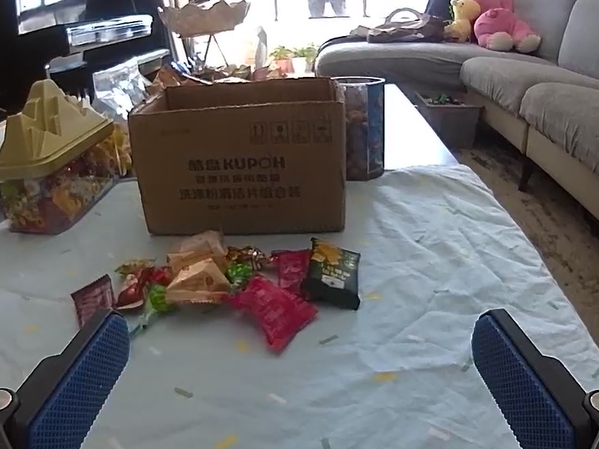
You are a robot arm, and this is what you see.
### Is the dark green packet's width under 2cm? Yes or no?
No

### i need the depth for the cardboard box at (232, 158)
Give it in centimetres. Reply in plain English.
The cardboard box at (232, 158) sits about 43.0cm away.

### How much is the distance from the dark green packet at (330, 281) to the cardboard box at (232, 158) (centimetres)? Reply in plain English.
Close to 16.7cm.

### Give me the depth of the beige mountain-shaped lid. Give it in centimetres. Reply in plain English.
Estimated at 49.9cm.

